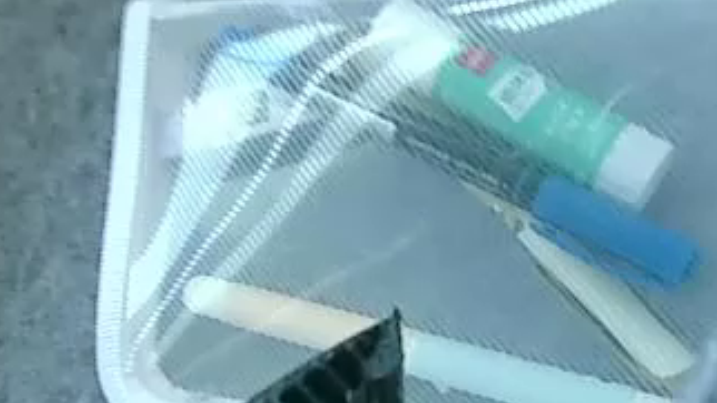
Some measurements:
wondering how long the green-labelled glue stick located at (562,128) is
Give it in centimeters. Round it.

9 cm

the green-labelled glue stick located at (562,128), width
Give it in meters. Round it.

0.02 m

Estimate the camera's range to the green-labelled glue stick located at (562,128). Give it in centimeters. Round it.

27 cm

